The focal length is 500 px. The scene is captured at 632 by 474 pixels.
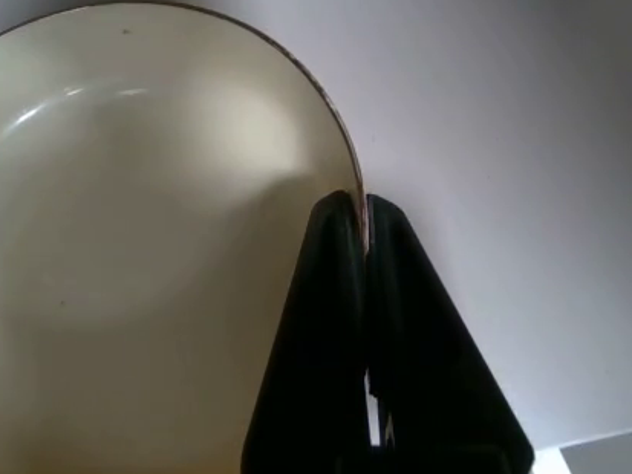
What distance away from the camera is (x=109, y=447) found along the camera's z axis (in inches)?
5.99

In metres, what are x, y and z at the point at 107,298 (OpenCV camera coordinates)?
(-0.066, 0.020, 0.160)

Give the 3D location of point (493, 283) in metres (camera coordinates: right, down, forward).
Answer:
(0.052, 0.014, 0.146)

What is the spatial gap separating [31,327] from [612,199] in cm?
18.4

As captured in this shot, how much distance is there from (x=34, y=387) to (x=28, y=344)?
0.045 ft

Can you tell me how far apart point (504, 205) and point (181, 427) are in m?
0.116

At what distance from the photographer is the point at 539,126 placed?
0.147 meters

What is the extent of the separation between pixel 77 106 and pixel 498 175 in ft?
0.444

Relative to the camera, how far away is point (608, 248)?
145mm

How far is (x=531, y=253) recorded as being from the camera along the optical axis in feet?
0.478

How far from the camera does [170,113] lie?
159 mm

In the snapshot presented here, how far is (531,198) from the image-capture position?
0.145 metres

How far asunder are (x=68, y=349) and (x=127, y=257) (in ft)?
0.114

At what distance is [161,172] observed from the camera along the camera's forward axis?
16.0 cm

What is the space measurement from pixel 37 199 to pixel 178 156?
0.049 m

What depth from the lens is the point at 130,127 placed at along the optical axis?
161 millimetres

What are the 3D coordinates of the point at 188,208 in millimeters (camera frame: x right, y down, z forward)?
(-40, -9, 159)

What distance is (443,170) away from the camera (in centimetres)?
15.0
